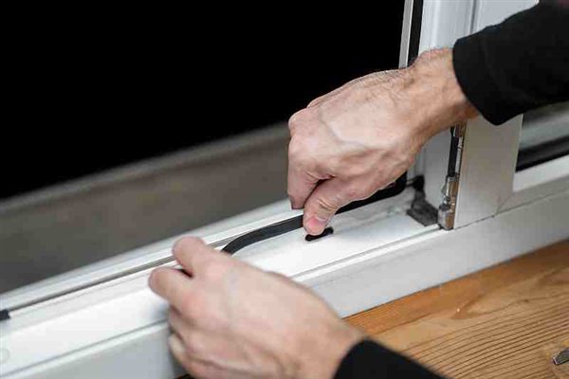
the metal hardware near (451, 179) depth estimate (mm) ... 992
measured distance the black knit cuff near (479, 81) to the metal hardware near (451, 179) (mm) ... 135
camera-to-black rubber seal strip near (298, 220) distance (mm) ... 973
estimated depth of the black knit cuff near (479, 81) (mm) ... 875
